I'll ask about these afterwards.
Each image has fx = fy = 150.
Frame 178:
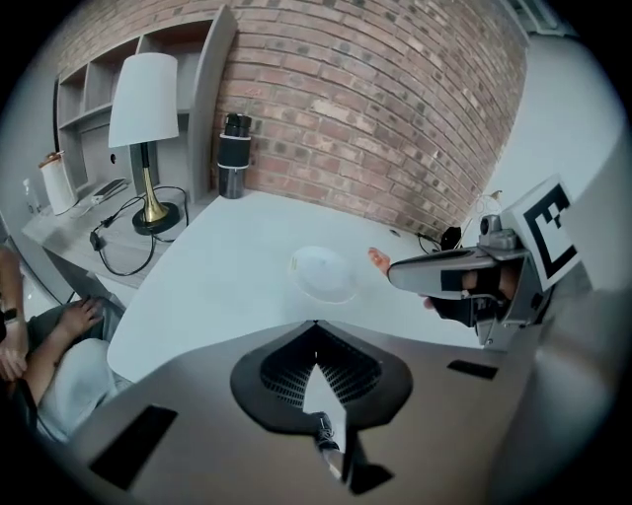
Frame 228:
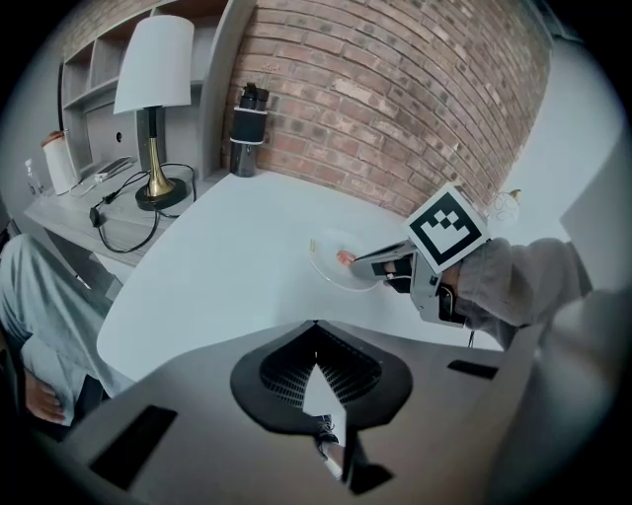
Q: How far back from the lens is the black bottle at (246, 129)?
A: 29.5 centimeters
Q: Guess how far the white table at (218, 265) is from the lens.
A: 18.4 centimeters
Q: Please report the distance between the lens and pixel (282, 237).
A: 26.7 centimeters
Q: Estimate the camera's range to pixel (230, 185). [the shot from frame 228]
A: 33.9 centimeters
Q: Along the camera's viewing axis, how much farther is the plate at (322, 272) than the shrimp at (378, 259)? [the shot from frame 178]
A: 13.8 centimeters
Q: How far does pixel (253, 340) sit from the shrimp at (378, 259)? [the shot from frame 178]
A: 14.7 centimeters
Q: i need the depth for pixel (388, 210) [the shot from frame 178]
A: 63.5 centimeters
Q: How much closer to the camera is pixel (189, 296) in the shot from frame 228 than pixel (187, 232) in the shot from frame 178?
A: 12.4 centimeters
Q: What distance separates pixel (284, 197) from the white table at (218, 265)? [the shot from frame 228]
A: 25.6 centimeters
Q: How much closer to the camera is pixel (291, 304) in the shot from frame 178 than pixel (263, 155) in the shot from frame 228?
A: 21.7 centimeters
